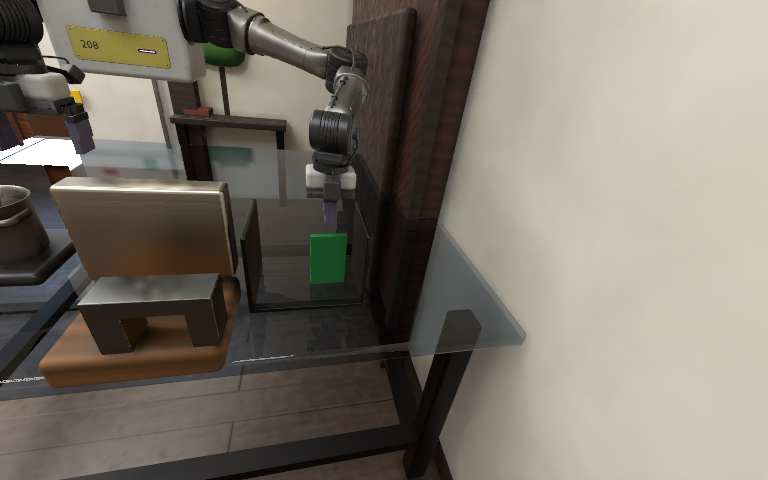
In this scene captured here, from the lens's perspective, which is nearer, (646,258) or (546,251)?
(646,258)

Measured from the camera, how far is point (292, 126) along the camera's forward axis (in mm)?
2643

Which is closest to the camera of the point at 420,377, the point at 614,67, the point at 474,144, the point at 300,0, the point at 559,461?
the point at 614,67

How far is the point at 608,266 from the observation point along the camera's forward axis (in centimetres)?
51.4

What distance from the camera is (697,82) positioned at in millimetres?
396

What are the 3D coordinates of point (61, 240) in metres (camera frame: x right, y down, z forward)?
(-0.742, 0.001, 0.726)

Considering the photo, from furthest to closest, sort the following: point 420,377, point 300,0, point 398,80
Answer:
point 300,0 > point 420,377 > point 398,80

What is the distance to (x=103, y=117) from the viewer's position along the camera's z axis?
2.820 meters

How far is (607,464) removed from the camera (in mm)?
519

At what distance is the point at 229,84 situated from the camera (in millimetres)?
2391

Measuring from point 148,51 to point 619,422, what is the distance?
1.284m

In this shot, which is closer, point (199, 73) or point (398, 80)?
point (199, 73)

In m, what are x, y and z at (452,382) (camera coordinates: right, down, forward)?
(0.184, 0.383, 0.846)

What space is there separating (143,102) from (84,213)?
3.114 m

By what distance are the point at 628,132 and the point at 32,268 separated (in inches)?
44.00

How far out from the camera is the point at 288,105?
255.3 cm

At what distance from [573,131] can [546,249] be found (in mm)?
229

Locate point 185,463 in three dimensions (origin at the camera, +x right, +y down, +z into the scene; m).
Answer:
(-0.545, 0.614, 0.866)

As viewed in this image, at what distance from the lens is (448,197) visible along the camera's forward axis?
1.075m

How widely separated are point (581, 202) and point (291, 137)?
2543 mm

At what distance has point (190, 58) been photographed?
84.9 cm

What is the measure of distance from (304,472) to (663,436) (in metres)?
1.088

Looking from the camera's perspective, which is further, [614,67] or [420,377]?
[420,377]
